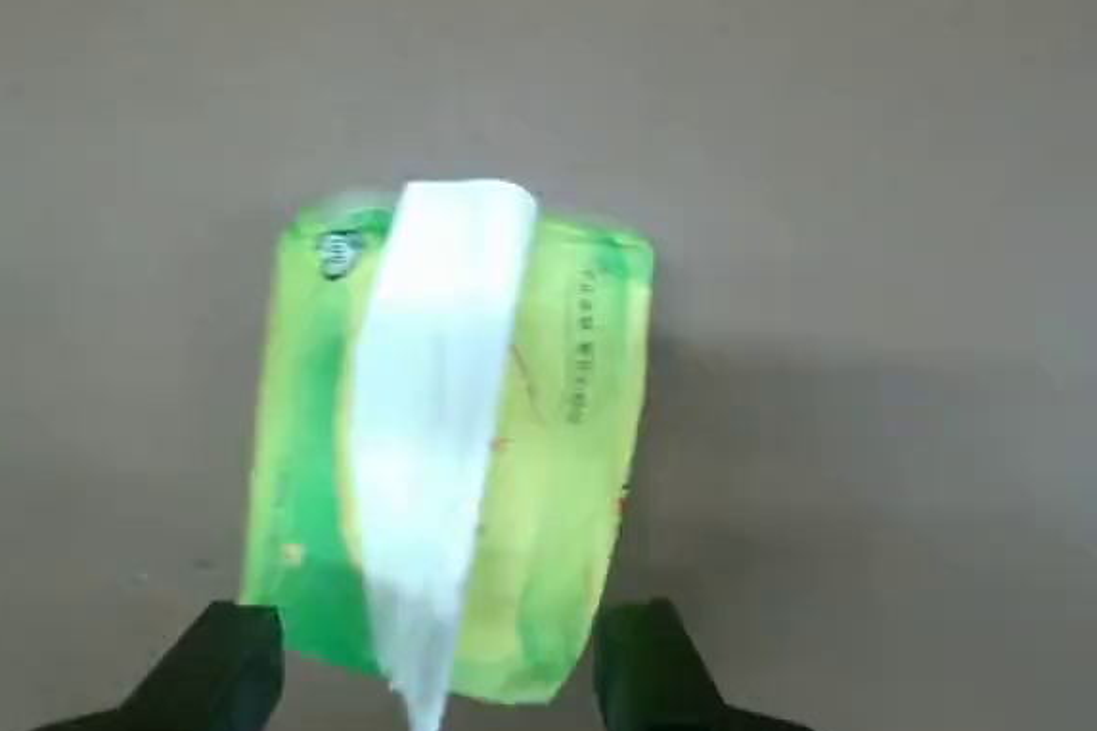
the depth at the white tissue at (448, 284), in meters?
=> 0.177 meters
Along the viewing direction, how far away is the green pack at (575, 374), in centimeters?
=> 19.3 centimeters
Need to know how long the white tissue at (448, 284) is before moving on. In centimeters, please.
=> 12.3 centimeters
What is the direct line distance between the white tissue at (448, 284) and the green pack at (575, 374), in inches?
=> 1.6 inches
